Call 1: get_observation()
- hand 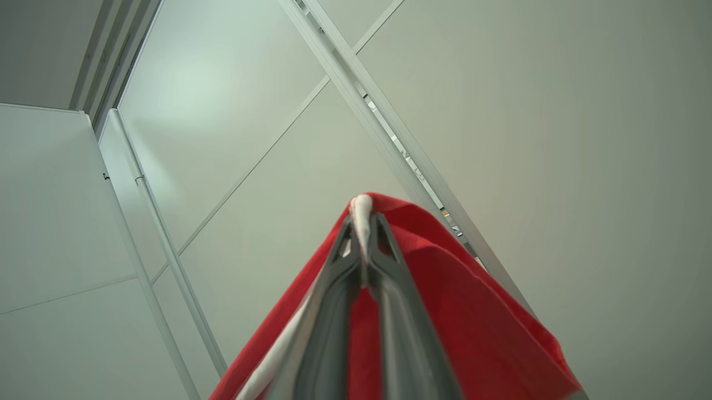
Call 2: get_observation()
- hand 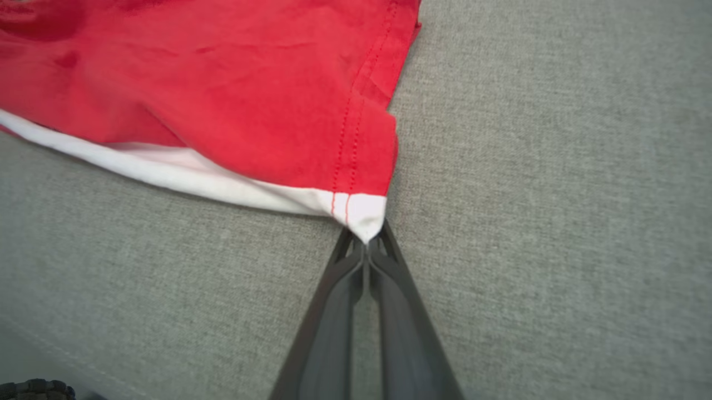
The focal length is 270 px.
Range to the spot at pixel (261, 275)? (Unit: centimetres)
Roughly 10.3 cm.
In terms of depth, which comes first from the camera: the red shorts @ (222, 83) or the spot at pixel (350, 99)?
The spot at pixel (350, 99) is closer to the camera.
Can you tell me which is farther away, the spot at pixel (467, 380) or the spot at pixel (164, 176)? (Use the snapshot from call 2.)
The spot at pixel (164, 176) is the more distant one.
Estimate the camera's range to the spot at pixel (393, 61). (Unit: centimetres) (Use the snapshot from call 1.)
The camera is 52.2 cm from the spot at pixel (393, 61).
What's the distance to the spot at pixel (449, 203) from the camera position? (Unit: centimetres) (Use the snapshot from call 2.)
That's 10.1 cm.
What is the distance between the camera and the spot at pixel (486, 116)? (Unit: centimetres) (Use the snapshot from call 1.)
The spot at pixel (486, 116) sits about 46.5 cm away.
